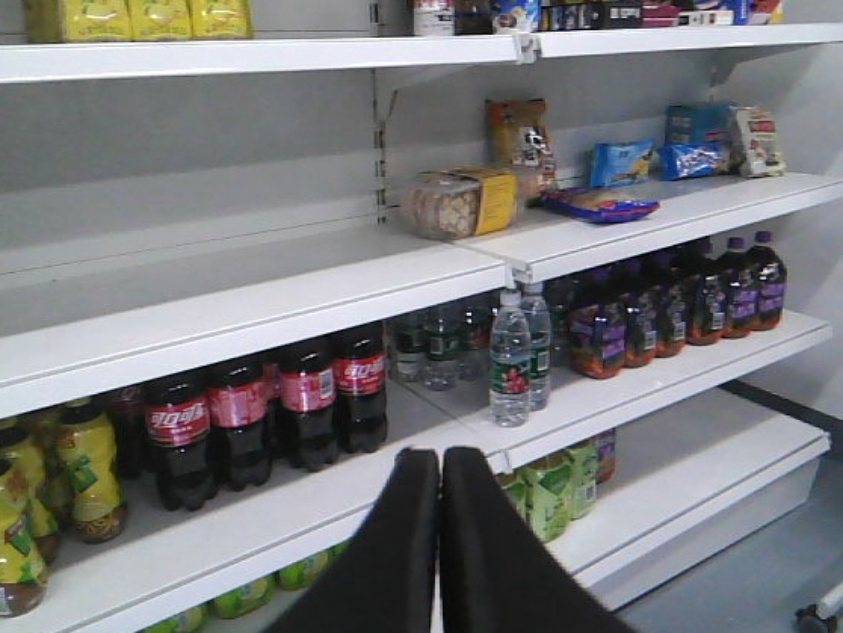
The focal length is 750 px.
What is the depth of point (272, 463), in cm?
111.0
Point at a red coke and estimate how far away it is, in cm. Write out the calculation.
Position in the image: (357, 346)
Endpoints: (336, 388), (384, 386)
Apparent span = sqrt((384 - 336)^2 + (388 - 386)^2) = 48 px
Physical span ≈ 7.1 cm
Depth = focal length * physical span / apparent span = 750 * 7.1 / 48 = 110.9 cm
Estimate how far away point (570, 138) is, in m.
1.507
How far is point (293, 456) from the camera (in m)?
1.095
